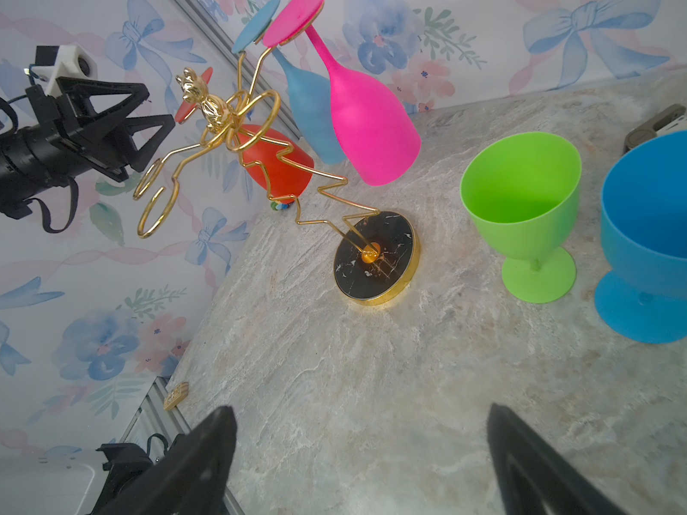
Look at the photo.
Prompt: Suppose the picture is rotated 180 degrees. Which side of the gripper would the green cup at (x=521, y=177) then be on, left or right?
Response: Left.

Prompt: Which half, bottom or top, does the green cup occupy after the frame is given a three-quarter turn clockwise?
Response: Top.

